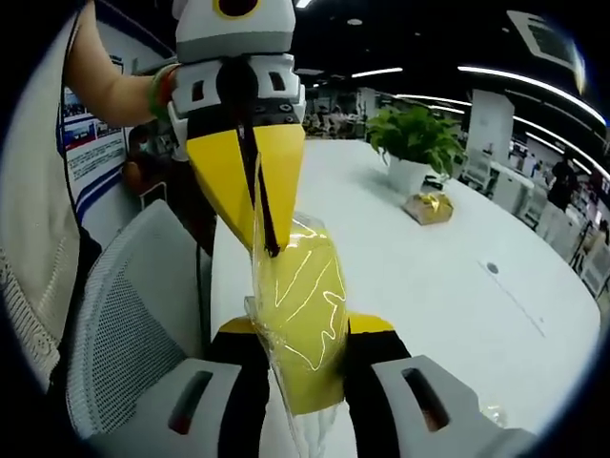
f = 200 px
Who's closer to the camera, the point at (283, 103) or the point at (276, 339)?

the point at (276, 339)

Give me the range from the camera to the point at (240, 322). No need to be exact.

9 cm

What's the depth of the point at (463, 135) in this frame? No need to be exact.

341 cm

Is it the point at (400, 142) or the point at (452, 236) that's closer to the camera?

the point at (452, 236)

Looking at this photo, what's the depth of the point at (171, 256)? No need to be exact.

27 cm

